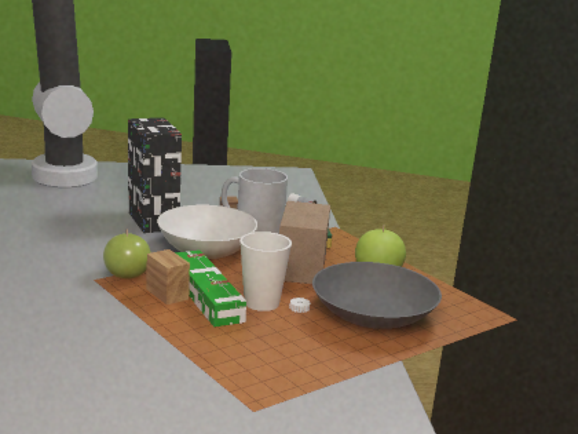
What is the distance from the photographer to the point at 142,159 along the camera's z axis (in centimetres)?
144.5

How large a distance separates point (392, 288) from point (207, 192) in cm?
52.1

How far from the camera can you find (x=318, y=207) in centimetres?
139.8

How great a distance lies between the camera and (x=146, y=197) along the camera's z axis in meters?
1.464

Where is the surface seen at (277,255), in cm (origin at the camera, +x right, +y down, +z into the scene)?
(-1.6, 5.3, 121.1)

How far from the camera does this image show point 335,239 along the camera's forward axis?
4.995ft

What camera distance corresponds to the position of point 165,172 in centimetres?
146.3

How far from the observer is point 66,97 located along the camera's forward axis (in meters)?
1.617

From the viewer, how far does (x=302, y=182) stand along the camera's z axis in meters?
1.797

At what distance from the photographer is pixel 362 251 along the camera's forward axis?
1.356m

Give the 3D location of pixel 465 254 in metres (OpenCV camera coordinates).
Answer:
(0.392, 0.083, 1.971)

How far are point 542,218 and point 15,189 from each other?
95.7cm

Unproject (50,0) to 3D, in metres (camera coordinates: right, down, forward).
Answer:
(-0.413, -0.372, 1.565)

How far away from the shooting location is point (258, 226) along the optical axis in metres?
1.472

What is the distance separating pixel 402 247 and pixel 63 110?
2.234 feet
